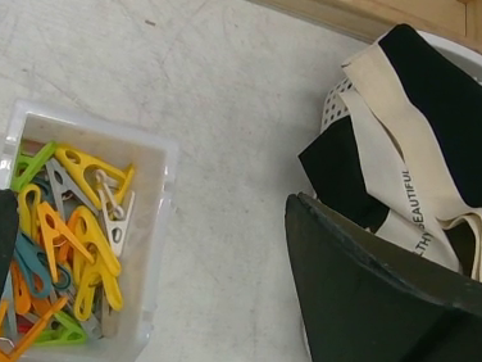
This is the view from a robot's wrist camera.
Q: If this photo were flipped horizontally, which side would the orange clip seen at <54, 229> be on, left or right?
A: right
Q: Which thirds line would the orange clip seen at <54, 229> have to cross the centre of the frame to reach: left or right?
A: right
